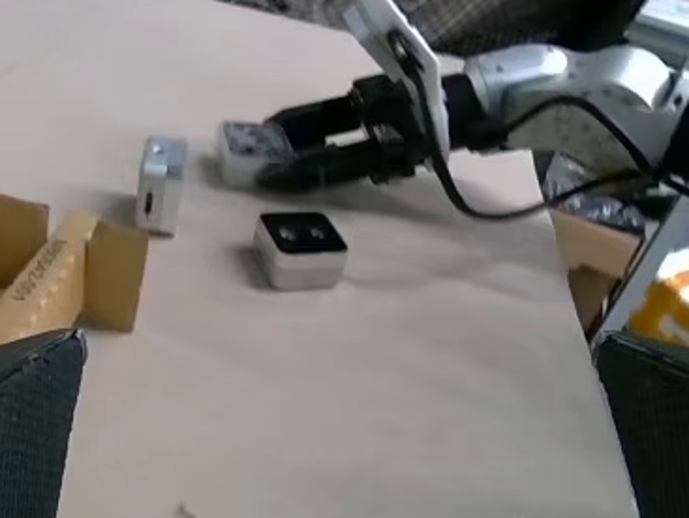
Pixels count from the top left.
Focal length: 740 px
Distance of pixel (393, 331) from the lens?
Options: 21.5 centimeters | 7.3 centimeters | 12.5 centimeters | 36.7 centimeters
36.7 centimeters
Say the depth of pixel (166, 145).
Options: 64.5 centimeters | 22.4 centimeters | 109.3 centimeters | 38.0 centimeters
38.0 centimeters
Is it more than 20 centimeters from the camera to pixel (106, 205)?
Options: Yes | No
Yes
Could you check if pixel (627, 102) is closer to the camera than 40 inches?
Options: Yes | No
Yes
